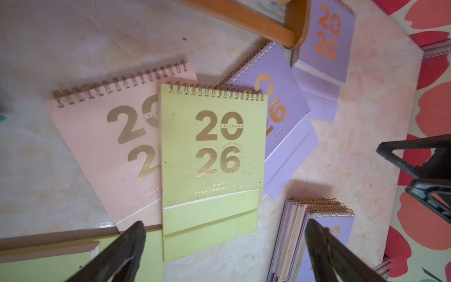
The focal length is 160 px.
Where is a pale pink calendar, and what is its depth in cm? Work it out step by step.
Pixel: (105, 115)
Edges: (117, 77), (152, 224)
Size in the image = √((152 − 117)² + (224 − 77)²) = 151 px
Actual size ≈ 16.8 cm
Distance = focal length × actual size ÷ size in the image = 160 × 16.8 ÷ 151 = 17.8 cm
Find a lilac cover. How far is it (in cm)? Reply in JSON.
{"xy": [334, 68], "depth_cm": 31.2}
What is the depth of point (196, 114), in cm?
19.4
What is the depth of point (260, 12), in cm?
24.0
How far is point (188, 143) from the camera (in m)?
0.194
